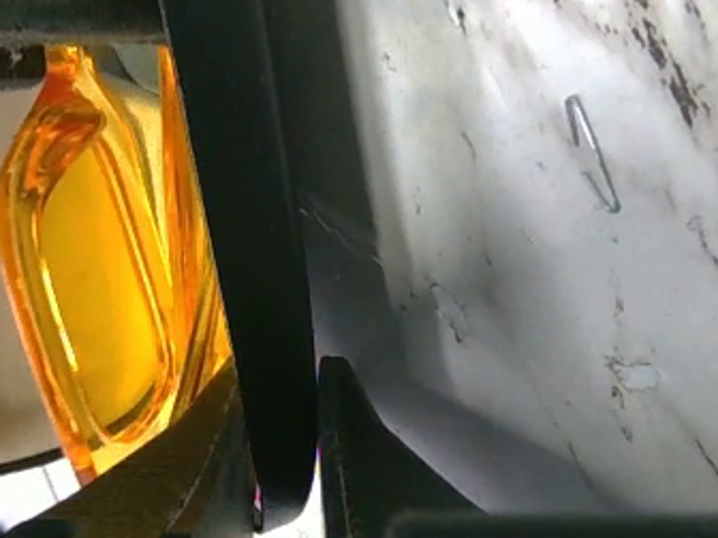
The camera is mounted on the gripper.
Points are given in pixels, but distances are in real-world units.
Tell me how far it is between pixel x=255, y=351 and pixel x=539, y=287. About 1.7 inches apart.
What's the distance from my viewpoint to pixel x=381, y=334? It's about 5.3 inches away.
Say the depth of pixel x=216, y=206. It's about 4.4 inches away.
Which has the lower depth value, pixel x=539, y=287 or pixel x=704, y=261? Pretty sure it's pixel x=704, y=261.
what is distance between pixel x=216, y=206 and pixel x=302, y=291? About 0.7 inches apart.
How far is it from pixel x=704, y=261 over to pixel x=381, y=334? It's about 2.5 inches.
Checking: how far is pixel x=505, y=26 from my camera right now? The depth is 3.6 inches.
